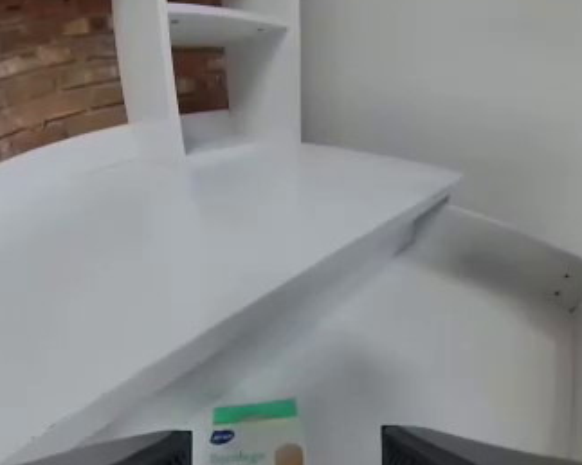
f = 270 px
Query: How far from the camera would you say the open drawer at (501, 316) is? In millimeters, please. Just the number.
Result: 298
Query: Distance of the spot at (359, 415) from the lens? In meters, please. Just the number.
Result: 0.190
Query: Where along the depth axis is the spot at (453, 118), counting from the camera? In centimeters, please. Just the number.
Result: 65.7
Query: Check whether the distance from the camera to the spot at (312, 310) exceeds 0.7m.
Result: no
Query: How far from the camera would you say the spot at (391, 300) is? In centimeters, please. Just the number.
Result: 32.5
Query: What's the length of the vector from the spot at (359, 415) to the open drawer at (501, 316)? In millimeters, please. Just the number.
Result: 254
